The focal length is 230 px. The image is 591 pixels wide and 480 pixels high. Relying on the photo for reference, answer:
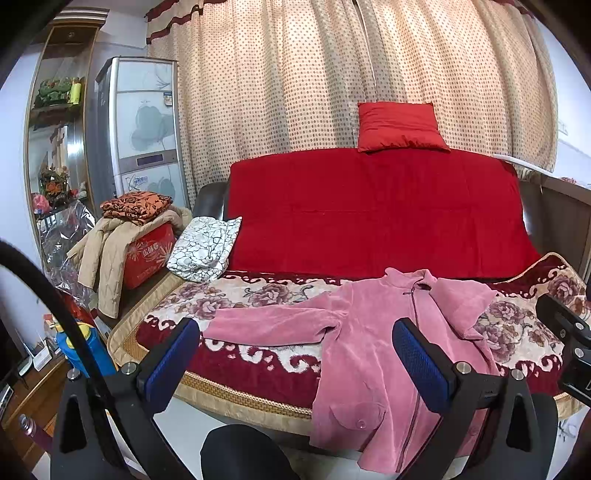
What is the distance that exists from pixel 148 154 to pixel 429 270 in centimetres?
148.5

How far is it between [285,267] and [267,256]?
0.088m

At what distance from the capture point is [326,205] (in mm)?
871

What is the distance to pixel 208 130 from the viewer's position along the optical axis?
1163 mm

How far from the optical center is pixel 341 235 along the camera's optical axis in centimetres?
83.1

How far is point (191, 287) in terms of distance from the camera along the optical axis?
802 millimetres

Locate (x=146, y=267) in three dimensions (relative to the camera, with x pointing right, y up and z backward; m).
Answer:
(-0.572, -0.053, -0.741)

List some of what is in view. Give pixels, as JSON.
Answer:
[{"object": "black cable", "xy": [70, 318]}]

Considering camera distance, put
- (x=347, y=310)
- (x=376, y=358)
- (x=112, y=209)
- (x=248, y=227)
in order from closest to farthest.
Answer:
(x=376, y=358) < (x=347, y=310) < (x=112, y=209) < (x=248, y=227)

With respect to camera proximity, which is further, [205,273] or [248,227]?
[248,227]

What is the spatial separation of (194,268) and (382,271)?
69.8 centimetres

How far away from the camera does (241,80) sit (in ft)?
3.200

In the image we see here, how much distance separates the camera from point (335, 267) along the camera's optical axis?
80.8cm

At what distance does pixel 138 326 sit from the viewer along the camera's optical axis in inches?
24.27

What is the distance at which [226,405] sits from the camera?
0.423m

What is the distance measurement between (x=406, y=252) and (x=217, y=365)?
0.691 metres

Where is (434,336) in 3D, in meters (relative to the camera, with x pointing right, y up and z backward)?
(0.303, -0.177, -0.399)

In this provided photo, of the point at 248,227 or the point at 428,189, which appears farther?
the point at 248,227
